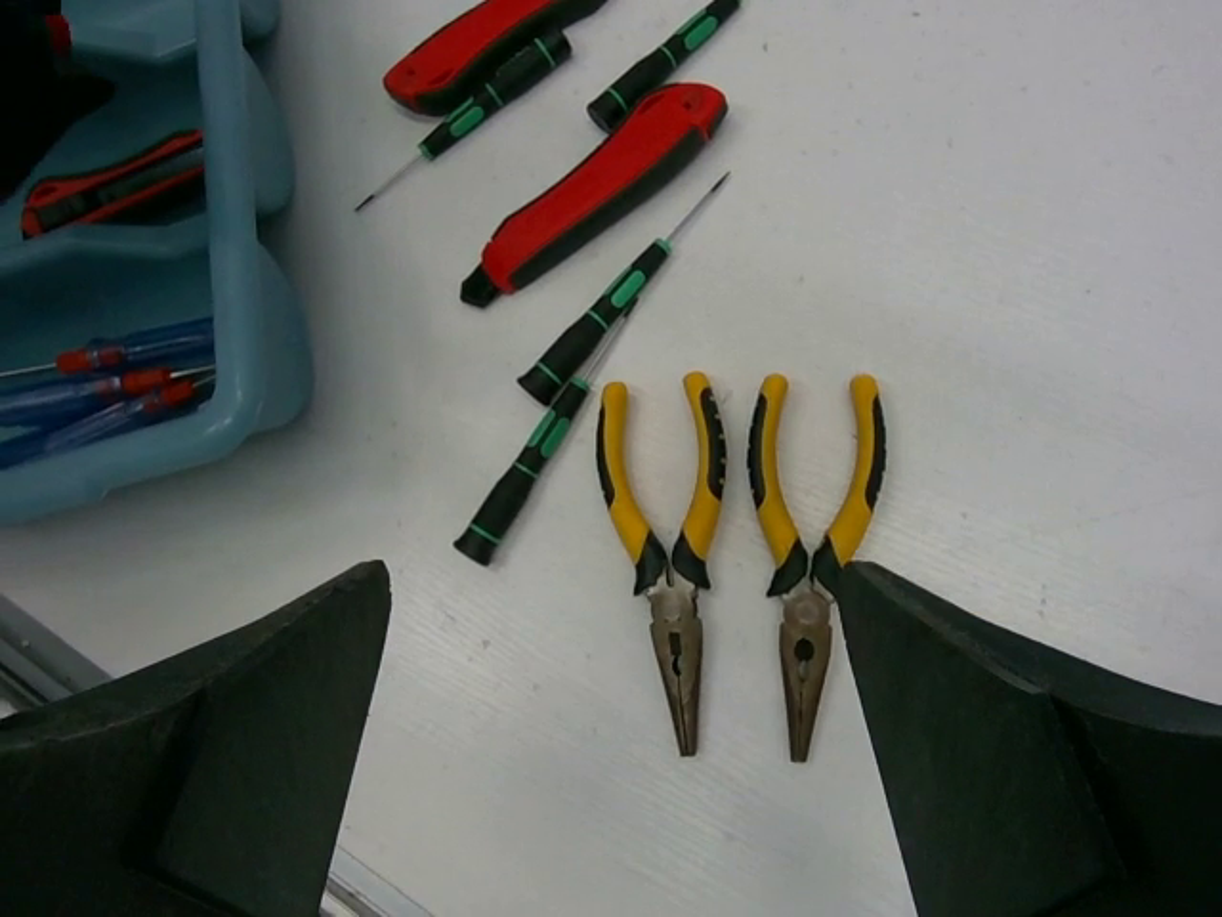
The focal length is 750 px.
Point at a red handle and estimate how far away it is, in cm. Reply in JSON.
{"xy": [673, 125], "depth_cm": 35.9}
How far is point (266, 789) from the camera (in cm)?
9.8
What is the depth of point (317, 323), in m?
0.41
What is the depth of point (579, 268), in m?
0.38
